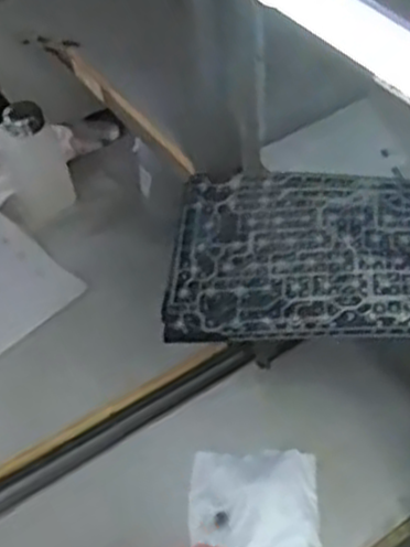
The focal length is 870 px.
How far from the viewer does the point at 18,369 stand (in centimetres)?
84.0

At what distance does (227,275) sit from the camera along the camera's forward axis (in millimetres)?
599

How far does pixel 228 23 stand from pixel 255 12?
0.031 m

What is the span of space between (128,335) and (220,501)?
18.7 cm

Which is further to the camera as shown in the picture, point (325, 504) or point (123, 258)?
point (123, 258)

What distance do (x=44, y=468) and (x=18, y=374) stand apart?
89 millimetres

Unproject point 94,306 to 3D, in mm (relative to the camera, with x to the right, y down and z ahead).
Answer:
(-112, 33, 896)

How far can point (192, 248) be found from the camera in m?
0.618

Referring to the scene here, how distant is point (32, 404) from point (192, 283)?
0.278 meters

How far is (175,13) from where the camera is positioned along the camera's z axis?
68.1cm

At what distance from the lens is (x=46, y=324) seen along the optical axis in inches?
34.84

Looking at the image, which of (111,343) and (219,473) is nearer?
(219,473)

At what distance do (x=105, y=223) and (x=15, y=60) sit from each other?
0.377 m

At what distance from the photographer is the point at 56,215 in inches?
40.25

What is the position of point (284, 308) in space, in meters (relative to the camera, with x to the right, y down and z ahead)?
(0.052, 0.023, 0.570)

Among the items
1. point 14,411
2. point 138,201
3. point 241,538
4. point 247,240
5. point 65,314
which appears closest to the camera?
point 247,240

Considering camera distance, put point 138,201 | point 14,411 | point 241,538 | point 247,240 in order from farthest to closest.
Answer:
point 138,201 → point 14,411 → point 241,538 → point 247,240

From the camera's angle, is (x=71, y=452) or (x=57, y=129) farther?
(x=57, y=129)

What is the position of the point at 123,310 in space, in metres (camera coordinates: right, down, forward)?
(-0.080, 0.036, 0.870)

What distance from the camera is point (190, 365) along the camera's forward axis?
84.0 centimetres

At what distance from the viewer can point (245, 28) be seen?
612mm

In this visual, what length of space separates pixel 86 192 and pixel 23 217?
0.078 m

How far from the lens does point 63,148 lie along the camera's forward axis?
1061 mm
